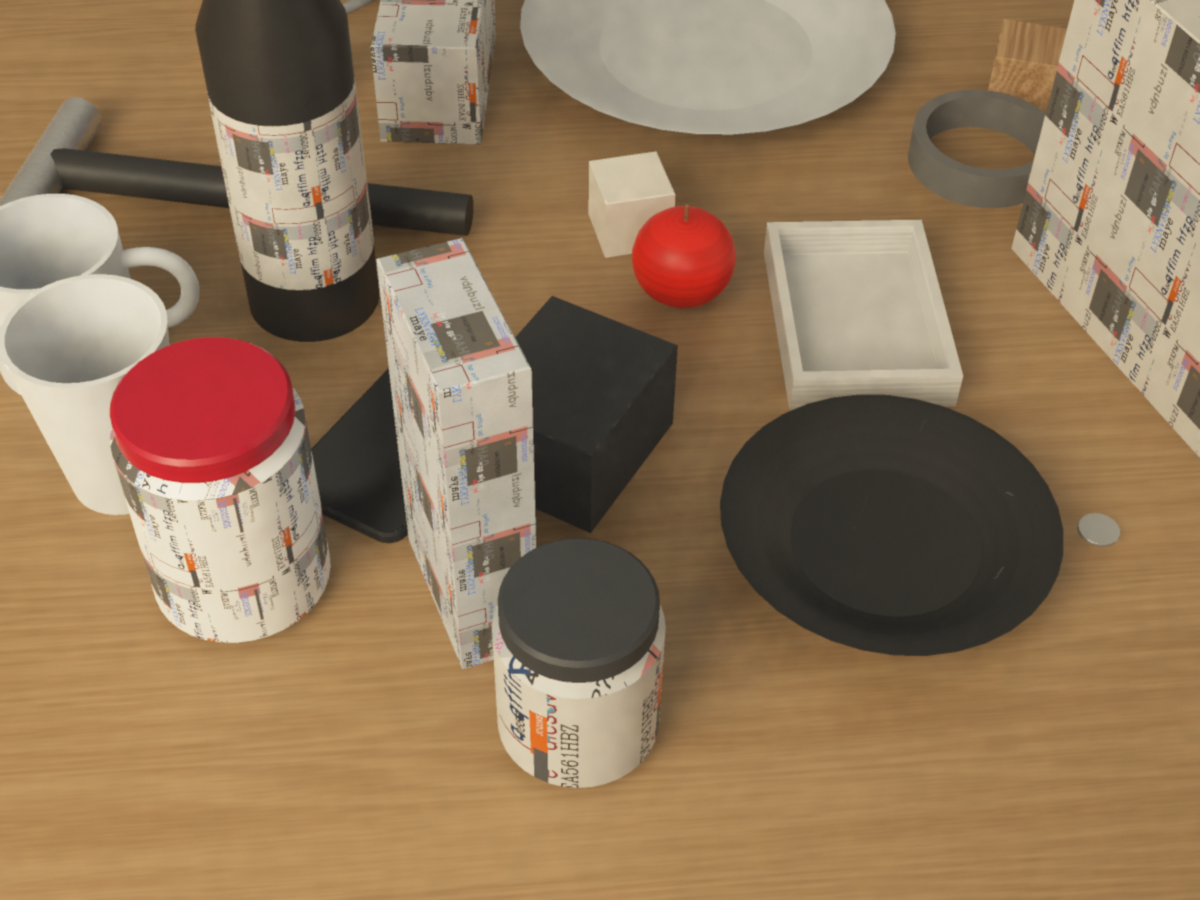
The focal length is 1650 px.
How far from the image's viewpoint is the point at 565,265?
3.251ft

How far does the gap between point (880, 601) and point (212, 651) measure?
0.327 meters

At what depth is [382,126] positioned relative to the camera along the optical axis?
106.1 cm

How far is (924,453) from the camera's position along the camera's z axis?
87.7cm

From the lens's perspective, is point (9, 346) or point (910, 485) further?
point (910, 485)

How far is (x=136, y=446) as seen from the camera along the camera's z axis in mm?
711

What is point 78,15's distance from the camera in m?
1.166

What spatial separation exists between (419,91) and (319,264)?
189 millimetres

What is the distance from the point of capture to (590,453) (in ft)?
2.643

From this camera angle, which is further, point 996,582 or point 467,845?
point 996,582

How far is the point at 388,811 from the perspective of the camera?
0.739m

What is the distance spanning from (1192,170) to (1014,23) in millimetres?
298

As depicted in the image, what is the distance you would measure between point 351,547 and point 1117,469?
1.337 ft

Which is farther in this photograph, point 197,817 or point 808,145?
point 808,145

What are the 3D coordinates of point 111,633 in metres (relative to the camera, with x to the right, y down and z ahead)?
(-0.238, 0.089, 0.804)

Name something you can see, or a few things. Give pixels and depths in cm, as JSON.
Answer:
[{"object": "box", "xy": [459, 434], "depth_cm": 67.4}]

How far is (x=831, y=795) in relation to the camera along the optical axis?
0.747 m

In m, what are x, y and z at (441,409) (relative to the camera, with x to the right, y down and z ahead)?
(-0.063, -0.016, 0.659)
